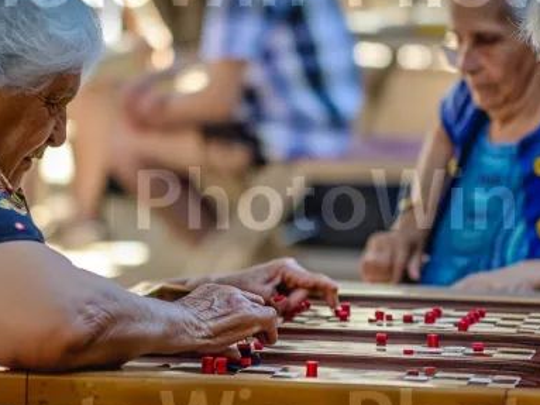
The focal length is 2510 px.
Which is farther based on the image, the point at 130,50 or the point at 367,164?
the point at 130,50

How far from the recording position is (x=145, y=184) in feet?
46.0

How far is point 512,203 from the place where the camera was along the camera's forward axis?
7.16 m

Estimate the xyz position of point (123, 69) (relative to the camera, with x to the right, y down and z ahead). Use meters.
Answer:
(-0.89, -0.81, 15.32)

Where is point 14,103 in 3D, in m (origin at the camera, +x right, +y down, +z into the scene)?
(-0.48, -0.19, 4.74)

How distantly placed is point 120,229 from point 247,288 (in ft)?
33.0

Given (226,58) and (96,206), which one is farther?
(96,206)

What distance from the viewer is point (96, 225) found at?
50.1ft

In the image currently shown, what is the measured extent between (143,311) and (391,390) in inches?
21.0

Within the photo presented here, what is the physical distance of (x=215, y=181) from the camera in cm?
1325

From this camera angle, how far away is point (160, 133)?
13.5m

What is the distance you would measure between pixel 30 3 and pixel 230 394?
1.04 m

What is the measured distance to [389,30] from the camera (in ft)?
50.9

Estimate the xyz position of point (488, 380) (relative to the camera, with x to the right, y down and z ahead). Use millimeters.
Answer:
(364, 296, 4179)

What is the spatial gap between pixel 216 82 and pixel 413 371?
823cm

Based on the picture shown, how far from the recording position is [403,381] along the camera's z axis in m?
4.05

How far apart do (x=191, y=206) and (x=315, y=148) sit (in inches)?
46.2

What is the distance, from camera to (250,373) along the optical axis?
4228mm

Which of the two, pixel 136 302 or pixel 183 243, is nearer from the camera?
pixel 136 302

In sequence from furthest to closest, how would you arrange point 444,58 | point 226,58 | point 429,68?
point 429,68, point 226,58, point 444,58

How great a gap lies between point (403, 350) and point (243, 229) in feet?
27.5

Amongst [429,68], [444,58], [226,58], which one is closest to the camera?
[444,58]

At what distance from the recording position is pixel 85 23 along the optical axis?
4795mm
